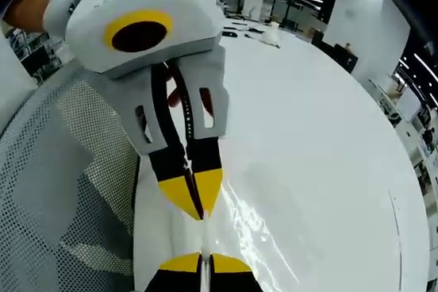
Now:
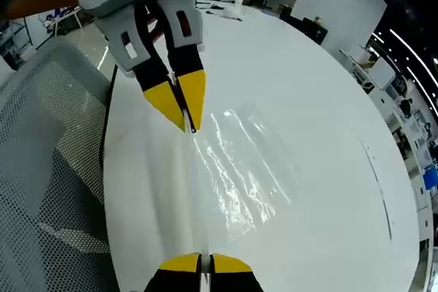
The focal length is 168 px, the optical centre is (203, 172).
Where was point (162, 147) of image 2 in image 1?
hidden
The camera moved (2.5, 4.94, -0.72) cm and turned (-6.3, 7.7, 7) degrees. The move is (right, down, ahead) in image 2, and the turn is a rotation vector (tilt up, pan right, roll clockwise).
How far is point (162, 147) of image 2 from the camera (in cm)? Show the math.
Match in image 1: hidden, so can't triangulate
Depth by eye ≈ 21.3 cm
